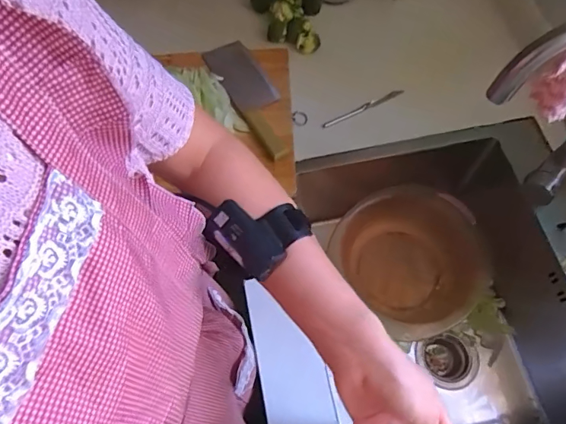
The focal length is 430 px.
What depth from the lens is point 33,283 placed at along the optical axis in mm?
195

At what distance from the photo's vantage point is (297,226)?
1.226 feet

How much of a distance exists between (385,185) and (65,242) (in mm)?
728

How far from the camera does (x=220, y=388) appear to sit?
0.430 m

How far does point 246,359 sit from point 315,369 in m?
0.141

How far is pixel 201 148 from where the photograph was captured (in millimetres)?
382

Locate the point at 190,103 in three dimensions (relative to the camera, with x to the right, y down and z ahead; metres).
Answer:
(-0.076, -0.089, 0.352)

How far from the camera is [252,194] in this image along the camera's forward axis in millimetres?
393

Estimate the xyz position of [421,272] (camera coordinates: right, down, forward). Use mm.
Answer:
(275, 120, 851)

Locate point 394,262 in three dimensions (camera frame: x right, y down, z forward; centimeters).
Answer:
(22.5, 10.3, 86.8)

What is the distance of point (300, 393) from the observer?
0.574 meters

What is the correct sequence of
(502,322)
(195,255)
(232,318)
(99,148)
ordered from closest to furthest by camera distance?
(99,148)
(195,255)
(232,318)
(502,322)

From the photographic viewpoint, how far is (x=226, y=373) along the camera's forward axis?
438mm

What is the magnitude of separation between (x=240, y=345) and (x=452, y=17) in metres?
0.805

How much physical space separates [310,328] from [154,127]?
8.25 inches

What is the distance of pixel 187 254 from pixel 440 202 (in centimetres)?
62.1

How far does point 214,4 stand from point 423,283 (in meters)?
0.707

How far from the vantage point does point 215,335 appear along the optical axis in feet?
1.411

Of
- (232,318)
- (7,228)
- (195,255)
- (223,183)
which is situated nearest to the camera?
(7,228)

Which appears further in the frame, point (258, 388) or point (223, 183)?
point (258, 388)

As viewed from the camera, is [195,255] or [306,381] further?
[306,381]

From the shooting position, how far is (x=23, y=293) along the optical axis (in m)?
0.190
